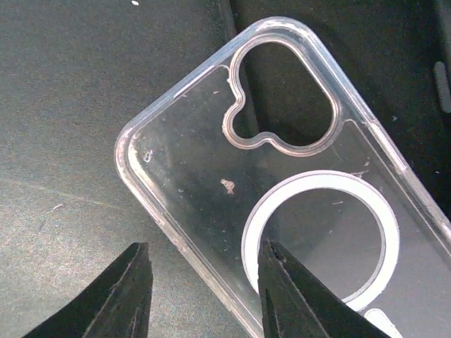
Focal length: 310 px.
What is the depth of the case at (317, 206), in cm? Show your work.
Real span ≈ 9.0 cm
Opposite edges: (212, 289), (395, 146)
Span in the image = √((395 - 212)² + (289 - 146)²) = 232 px
Depth = focal length × real span / span in the image = 310 × 9.0 / 232 = 12.0 cm
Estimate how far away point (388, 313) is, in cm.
12.2
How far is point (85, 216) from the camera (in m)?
0.12
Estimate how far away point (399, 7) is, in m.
0.12
